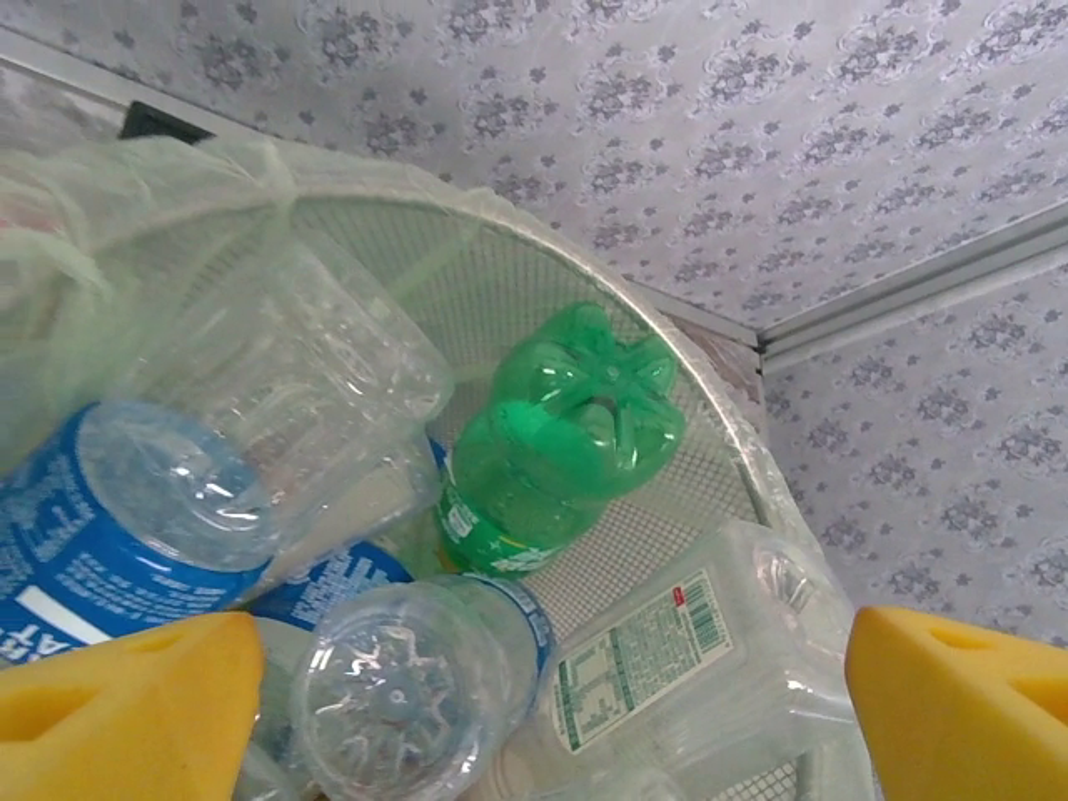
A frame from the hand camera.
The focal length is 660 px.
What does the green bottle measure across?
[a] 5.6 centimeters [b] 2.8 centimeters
[a]
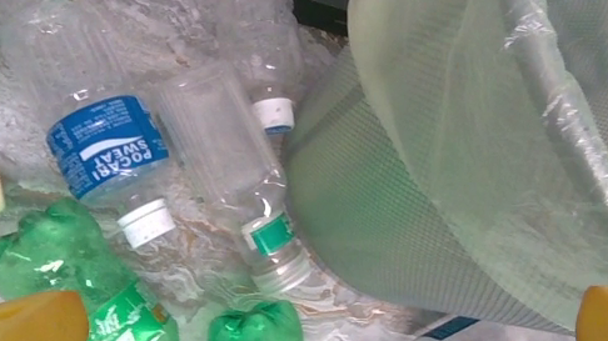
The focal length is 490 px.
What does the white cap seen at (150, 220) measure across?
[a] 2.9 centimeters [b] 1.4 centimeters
[a]
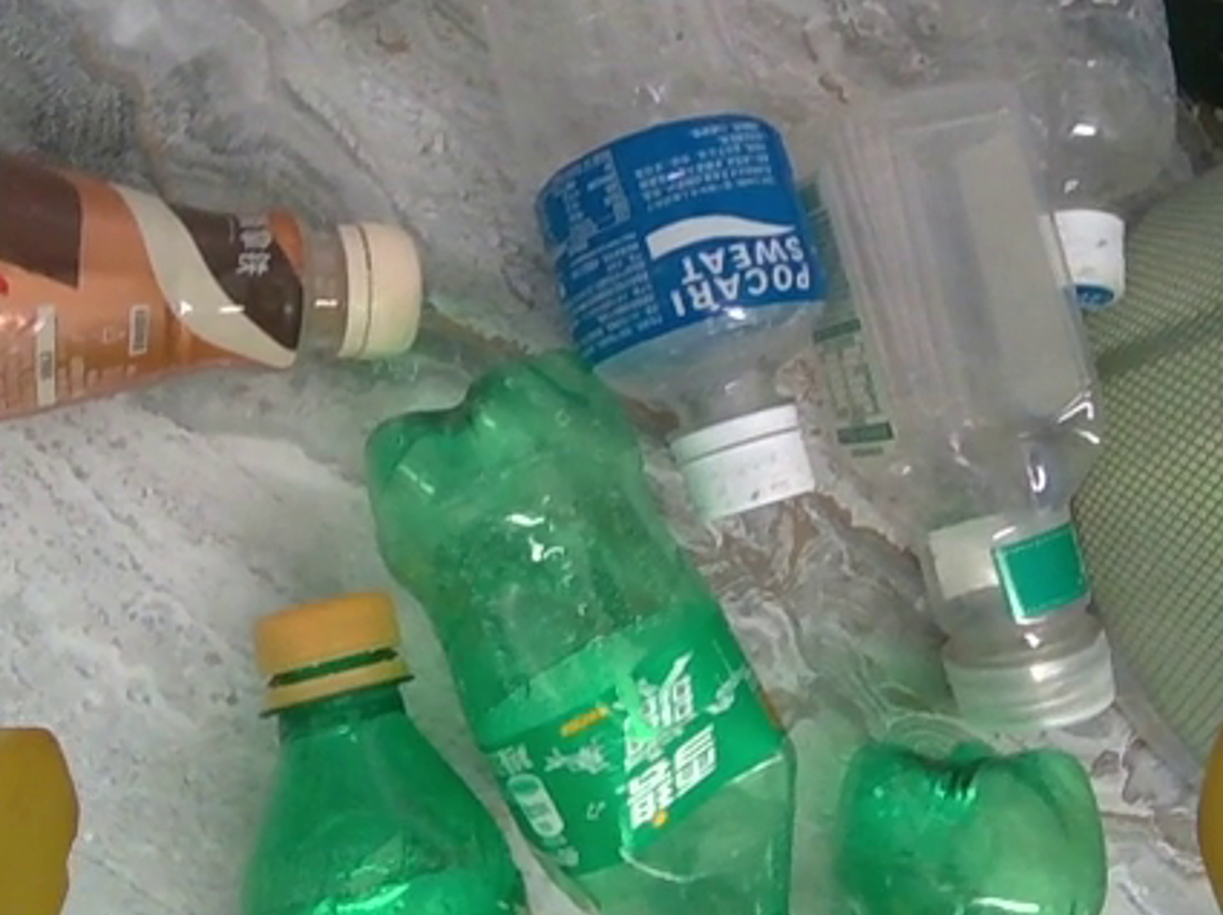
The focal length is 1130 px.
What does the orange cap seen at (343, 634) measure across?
1.8 centimeters
